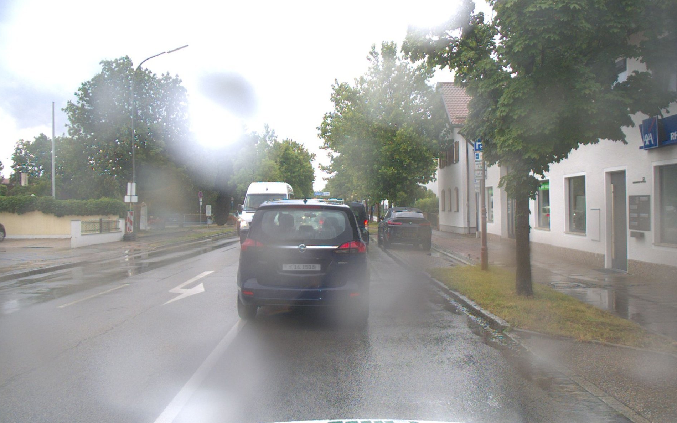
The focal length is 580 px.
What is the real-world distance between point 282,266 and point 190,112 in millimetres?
35415

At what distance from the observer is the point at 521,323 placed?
24.7 feet

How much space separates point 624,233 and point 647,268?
1.59m

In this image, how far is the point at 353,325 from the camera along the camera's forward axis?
7420 mm

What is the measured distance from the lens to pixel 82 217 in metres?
30.4

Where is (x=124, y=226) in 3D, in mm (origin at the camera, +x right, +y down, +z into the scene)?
(-11307, 742, 30504)

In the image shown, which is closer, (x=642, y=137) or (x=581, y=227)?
(x=642, y=137)

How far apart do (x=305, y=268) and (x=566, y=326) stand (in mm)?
3396

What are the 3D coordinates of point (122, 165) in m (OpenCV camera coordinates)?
(-13.53, -2.76, 36.07)

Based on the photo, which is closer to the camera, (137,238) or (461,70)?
(461,70)

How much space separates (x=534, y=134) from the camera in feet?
27.8

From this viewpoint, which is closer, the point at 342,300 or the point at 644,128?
the point at 342,300

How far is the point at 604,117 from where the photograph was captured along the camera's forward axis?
27.4 feet

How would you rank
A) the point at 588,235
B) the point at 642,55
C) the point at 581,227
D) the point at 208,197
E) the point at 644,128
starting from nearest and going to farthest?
the point at 642,55 → the point at 644,128 → the point at 588,235 → the point at 581,227 → the point at 208,197

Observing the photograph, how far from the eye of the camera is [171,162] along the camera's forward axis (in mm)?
36931

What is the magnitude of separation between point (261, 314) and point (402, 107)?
96.7 feet

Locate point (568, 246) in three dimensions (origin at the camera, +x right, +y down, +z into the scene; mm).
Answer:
(7030, 1026, 17536)

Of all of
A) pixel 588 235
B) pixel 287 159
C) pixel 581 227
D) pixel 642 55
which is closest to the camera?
pixel 642 55

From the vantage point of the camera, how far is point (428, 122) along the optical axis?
118 feet

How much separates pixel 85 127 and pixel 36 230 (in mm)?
7932

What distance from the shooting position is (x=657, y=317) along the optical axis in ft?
26.7

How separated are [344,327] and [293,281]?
2.80 ft

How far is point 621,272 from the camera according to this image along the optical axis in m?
13.7
